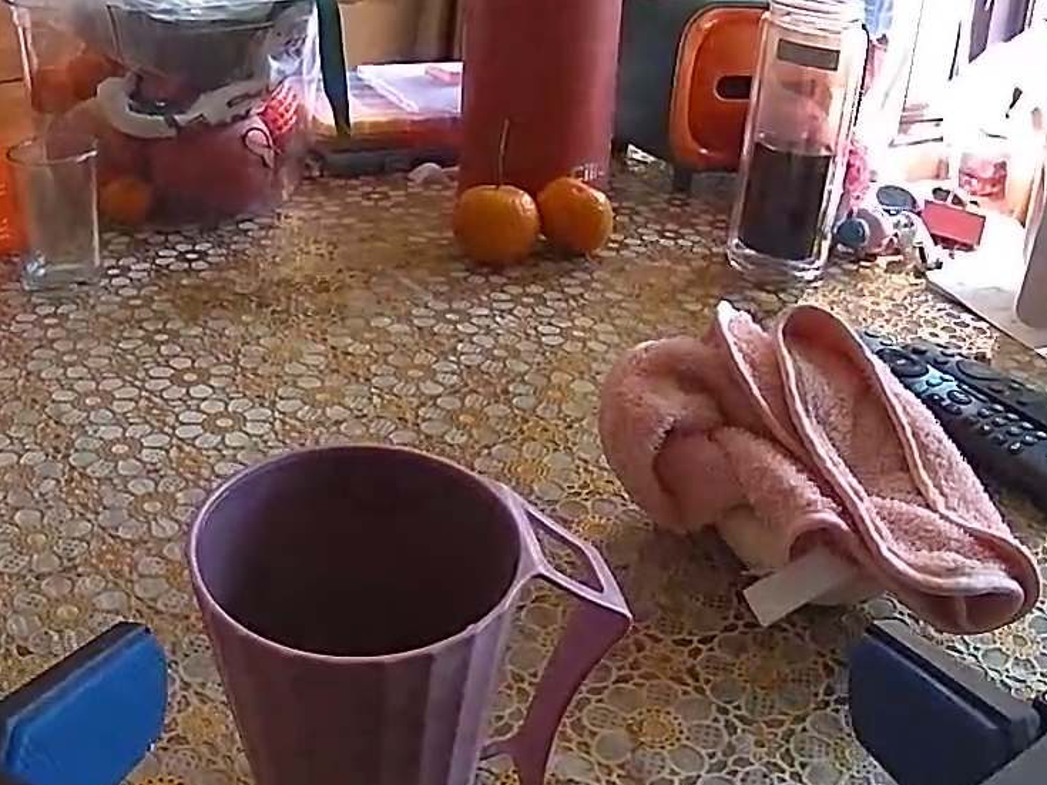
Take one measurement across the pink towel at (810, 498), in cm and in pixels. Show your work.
True size ≈ 8.4 cm
Edge pixels: (741, 563), (916, 399)
Apparent size = √((916 − 741)² + (563 − 399)²) = 240 px
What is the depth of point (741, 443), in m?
0.35
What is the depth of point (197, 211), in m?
0.66
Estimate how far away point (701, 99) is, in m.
0.74
